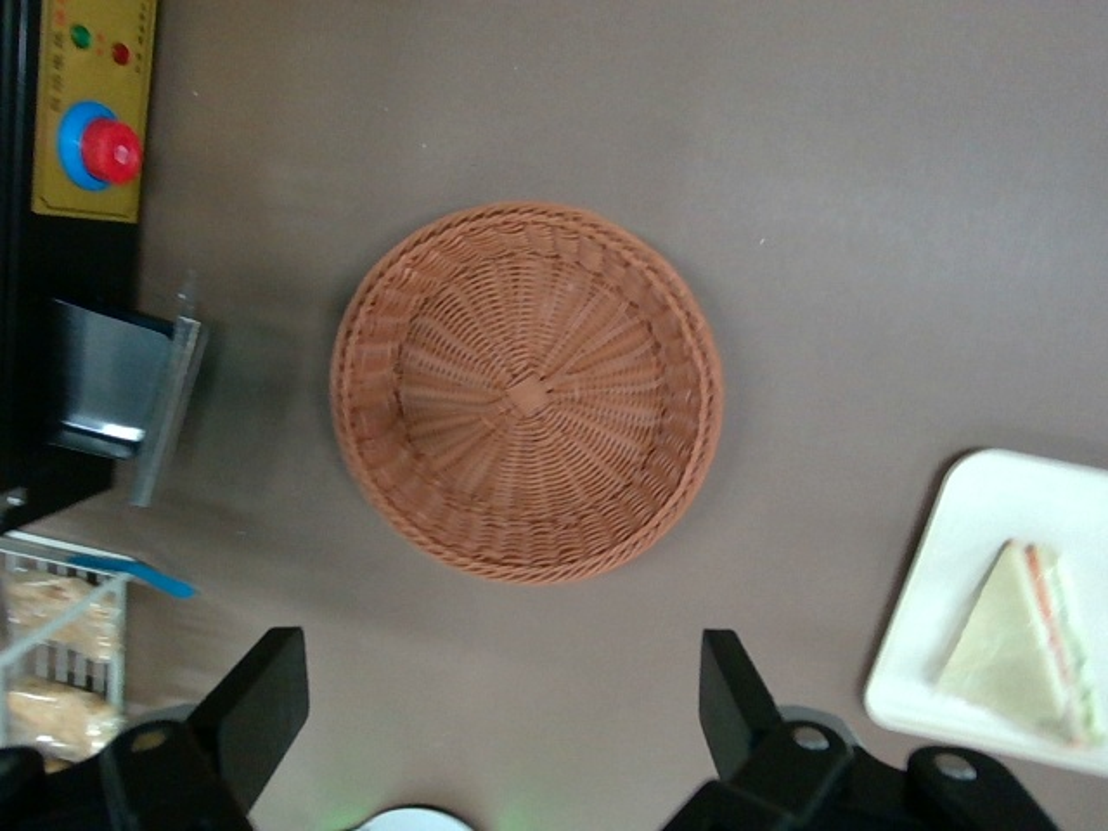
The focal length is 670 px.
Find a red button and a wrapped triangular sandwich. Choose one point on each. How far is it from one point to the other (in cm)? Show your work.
Red button: pixel (97, 149), depth ≈ 44.6 cm
Wrapped triangular sandwich: pixel (1020, 632), depth ≈ 57.0 cm
Gap in the image plane ≈ 79.1 cm
Depth gap = 57.0 − 44.6 = 12.4 cm
Total distance = √(gap in the image plane² + depth gap²) = √(79.1² + 12.4²) = 80.1 cm
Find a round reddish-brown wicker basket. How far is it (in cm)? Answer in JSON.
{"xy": [525, 390], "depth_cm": 53.8}
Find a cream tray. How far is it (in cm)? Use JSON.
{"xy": [968, 520], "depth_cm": 54.9}
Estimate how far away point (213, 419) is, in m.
0.587
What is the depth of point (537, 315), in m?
0.522
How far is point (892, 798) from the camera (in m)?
0.097
